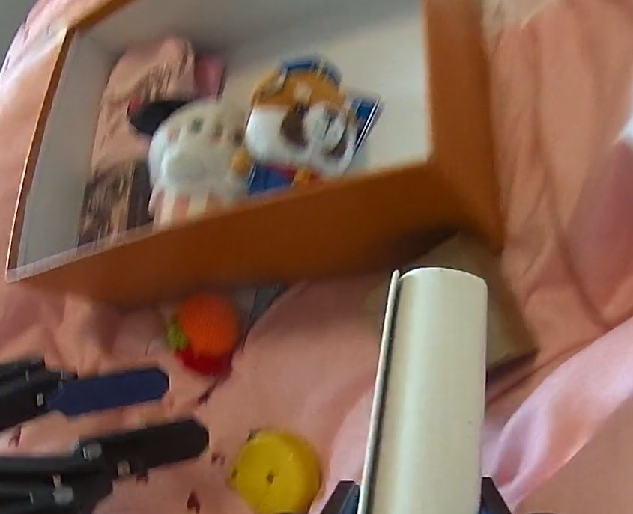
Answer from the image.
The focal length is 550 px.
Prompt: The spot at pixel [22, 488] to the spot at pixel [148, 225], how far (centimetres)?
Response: approximately 24.3 cm

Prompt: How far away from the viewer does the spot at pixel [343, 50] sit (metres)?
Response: approximately 0.390 m

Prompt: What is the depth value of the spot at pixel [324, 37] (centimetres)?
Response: approximately 40.4 cm

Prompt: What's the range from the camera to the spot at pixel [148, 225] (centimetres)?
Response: approximately 37.9 cm

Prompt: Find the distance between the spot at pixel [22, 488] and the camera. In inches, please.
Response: approximately 6.1 in

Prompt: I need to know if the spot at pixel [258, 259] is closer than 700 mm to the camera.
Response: yes

